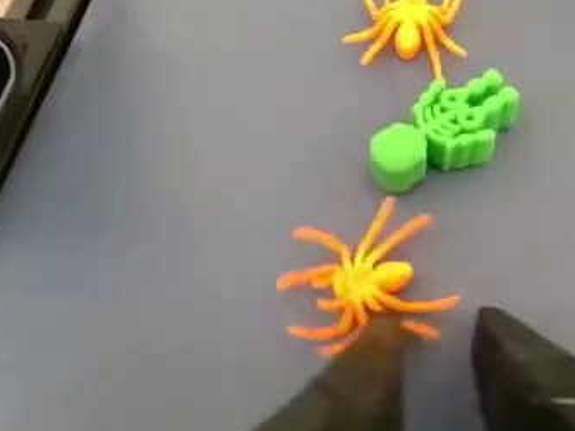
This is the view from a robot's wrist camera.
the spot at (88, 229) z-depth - 5.4 inches.
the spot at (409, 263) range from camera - 4.5 inches.
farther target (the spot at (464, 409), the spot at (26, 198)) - The spot at (26, 198).
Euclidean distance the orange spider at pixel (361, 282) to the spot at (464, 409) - 1.2 inches.
